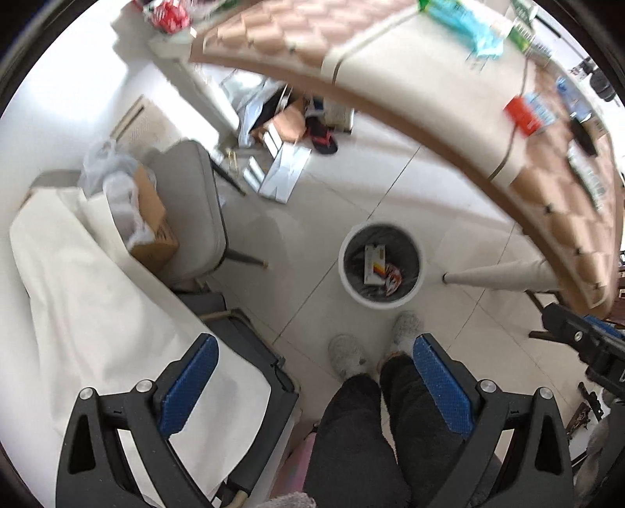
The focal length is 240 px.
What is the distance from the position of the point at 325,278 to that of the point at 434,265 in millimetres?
430

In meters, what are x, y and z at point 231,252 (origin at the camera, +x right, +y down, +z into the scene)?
(-0.214, -0.031, 0.591)

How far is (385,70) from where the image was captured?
7.25 inches

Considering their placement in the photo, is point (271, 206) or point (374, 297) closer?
point (374, 297)

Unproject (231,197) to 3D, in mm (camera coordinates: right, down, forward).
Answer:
(-359, -289, 965)

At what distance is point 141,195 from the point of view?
39.2 centimetres

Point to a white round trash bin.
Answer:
[381,299]

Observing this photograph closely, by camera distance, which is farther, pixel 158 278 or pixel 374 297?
pixel 374 297

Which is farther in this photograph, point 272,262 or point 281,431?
point 272,262

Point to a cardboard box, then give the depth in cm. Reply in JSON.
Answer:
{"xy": [152, 222], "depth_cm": 38.8}

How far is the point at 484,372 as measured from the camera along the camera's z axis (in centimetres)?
77.1

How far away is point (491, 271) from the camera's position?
0.521 metres

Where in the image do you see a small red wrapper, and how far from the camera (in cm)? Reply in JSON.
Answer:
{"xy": [393, 278], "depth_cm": 74.8}

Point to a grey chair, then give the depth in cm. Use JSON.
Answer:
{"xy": [191, 206], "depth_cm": 50.0}

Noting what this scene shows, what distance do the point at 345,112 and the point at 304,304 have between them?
2.516ft

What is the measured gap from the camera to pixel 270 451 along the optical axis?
0.440 metres

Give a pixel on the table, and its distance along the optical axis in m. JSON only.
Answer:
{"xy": [416, 72], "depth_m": 0.181}

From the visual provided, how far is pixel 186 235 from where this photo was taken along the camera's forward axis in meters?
0.497

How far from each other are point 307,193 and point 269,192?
154mm

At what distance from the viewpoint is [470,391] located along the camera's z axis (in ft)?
0.203

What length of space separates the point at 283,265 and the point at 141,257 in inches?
22.32

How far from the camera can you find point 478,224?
834mm
